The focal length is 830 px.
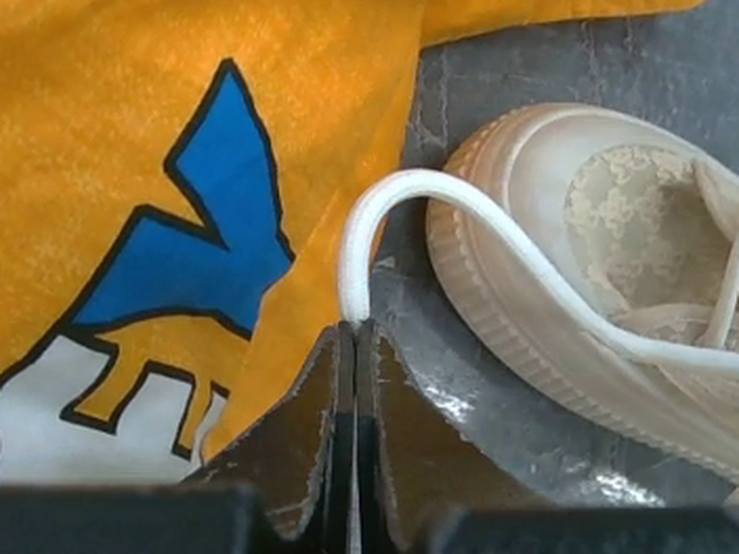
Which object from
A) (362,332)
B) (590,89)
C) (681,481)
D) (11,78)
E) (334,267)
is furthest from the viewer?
(590,89)

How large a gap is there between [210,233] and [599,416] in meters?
0.164

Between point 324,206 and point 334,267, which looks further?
point 334,267

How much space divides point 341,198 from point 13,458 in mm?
118

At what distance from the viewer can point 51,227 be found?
13.1cm

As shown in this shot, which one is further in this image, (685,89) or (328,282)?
(685,89)

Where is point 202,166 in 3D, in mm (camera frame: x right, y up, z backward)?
(-31, 20, -151)

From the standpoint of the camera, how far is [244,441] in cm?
9.4

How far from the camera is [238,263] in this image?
175mm

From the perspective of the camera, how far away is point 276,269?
0.204 meters

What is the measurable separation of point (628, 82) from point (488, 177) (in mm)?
115

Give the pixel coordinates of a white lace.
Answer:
(481, 208)

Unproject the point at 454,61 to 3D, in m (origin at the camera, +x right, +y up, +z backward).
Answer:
(0.033, 0.083, -0.314)

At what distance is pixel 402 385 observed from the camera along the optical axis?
0.379 feet

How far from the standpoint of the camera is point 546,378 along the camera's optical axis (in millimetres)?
268

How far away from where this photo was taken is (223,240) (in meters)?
0.164

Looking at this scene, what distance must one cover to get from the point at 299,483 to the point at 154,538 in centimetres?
4.8

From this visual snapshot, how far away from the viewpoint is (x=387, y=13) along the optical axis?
199mm
